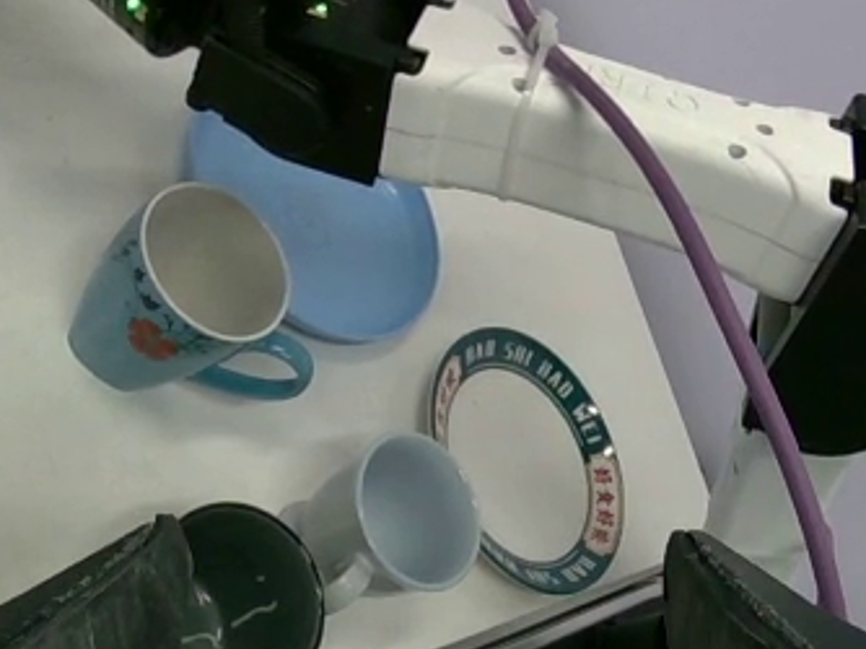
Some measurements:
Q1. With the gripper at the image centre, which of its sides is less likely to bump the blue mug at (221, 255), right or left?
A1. Right

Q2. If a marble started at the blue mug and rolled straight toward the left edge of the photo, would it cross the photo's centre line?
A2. No

